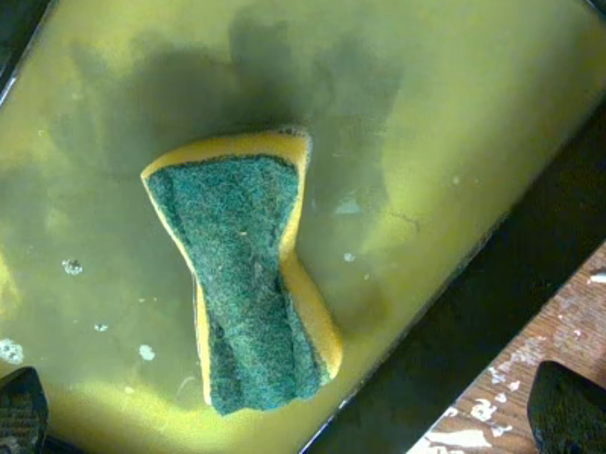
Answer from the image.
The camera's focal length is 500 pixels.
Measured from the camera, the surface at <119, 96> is 16.4 cm away.
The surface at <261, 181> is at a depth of 14.8 cm.
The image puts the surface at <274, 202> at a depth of 15.1 cm.
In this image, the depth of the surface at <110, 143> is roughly 16.9 cm.
